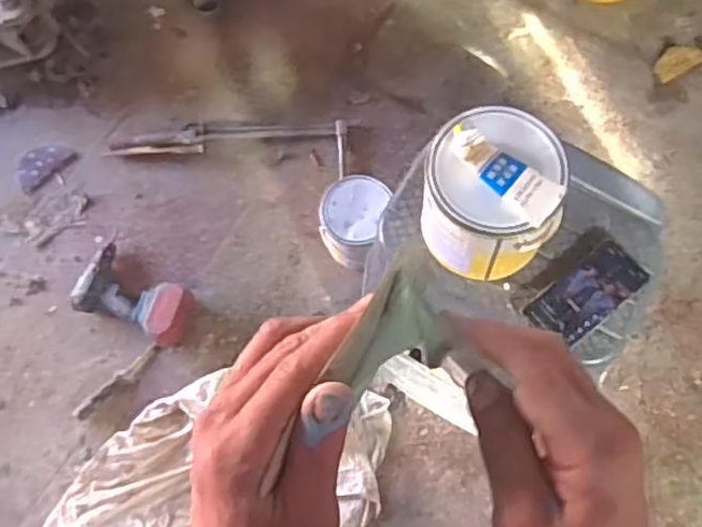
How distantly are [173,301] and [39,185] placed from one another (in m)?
0.457

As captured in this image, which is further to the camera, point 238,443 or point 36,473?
point 36,473

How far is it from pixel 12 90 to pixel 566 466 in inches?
71.34

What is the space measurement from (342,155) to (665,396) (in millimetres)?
859

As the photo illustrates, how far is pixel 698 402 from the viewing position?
56.54 inches

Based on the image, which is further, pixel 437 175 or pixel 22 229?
pixel 22 229

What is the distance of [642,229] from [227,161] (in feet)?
3.432

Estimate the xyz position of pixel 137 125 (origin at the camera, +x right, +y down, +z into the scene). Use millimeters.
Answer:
(-506, -329, 1784)

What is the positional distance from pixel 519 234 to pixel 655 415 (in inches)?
32.39

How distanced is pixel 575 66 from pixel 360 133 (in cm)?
54.9

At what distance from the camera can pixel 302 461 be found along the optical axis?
32.9cm

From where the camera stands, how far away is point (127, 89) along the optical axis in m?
1.819

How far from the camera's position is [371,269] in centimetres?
104.1

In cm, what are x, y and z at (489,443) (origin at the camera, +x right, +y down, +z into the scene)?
(6.5, 8.4, 33.8)

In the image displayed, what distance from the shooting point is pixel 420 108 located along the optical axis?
1.689 m

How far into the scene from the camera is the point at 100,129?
5.841ft

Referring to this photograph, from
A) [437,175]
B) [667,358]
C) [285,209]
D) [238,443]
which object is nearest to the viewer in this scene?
[238,443]

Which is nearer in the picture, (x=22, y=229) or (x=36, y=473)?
(x=36, y=473)

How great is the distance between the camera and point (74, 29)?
187.0 centimetres

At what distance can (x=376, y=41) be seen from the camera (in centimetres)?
180.7

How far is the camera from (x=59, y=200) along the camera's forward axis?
171.1 cm

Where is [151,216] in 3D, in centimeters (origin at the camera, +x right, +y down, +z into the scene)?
(-45.2, -10.6, 169.9)

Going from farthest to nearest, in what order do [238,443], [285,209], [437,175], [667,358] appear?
[285,209]
[667,358]
[437,175]
[238,443]
